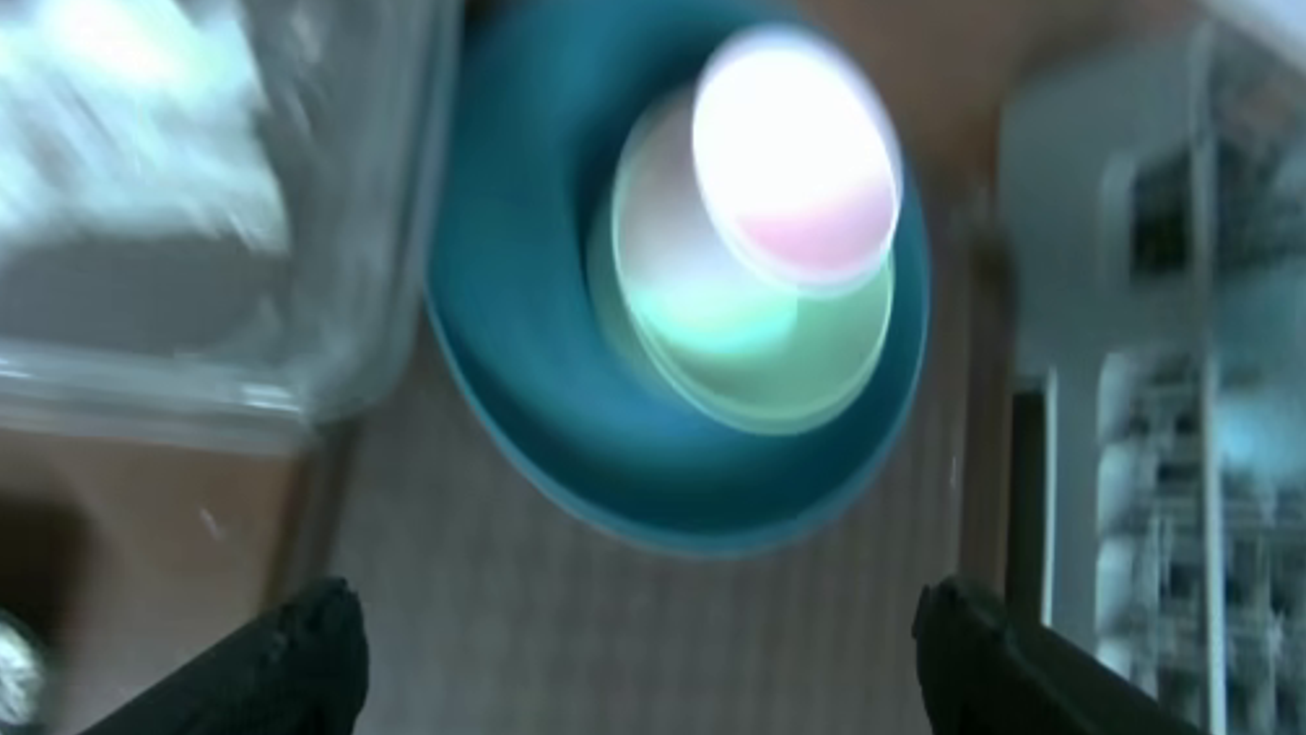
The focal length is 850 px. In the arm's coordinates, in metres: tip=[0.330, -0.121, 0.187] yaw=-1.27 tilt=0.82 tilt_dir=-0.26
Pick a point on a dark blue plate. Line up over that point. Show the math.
Dark blue plate: pixel (606, 32)
Spot straight below the gripper: (319, 544)
Gap right in the picture ~ 0.080 m
Gap up in the picture ~ 0.181 m
Picture right, in the arm's axes = (cos(yaw), sin(yaw)) = (cos(-1.27), sin(-1.27)) = (0.296, -0.955)
Picture up, in the arm's axes = (-sin(yaw), cos(yaw)) = (0.955, 0.296)
Move = gap right * picture right + gap up * picture up = 0.080 * (0.296, -0.955) + 0.181 * (0.955, 0.296) = (0.197, -0.023) m
Goal = tip + move = (0.330, -0.121) + (0.197, -0.023) = (0.527, -0.144) m
Length of the move = sqrt(0.197**2 + (-0.023)**2) = 0.198 m
Lined up to begin with (within 0.02 m)? 0.198 >= 0.02, so no
